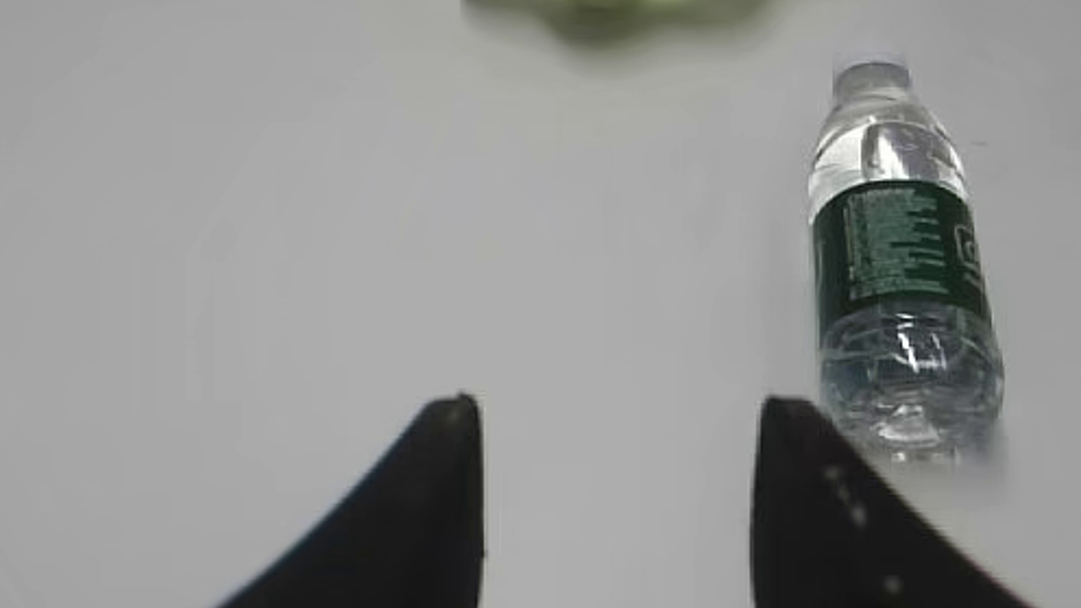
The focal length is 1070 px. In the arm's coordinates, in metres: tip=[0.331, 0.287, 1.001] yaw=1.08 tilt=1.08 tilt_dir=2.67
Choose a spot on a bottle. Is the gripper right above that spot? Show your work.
Bottle: at (896, 260)
Going straight down, the gripper lands: below the picture
Gap right in the picture ≈ 0.093 m
Gap up in the picture ≈ 0.168 m
Picture right, in the arm's axes = (cos(yaw), sin(yaw)) = (cos(1.08), sin(1.08)) = (0.471, 0.882)
Picture up, in the arm's axes = (-sin(yaw), cos(yaw)) = (-0.882, 0.471)
Move = gap right × picture right + gap up × picture up = 0.093 × (0.471, 0.882) + 0.168 × (-0.882, 0.471) = (-0.104, 0.161) m
Target = tip + move = (0.331, 0.287) + (-0.104, 0.161) = (0.227, 0.448) m
Length of the move = √((-0.104)² + 0.161²) = 0.192 m
Lined up (within 0.02 m)? 0.192 ≥ 0.02, so no
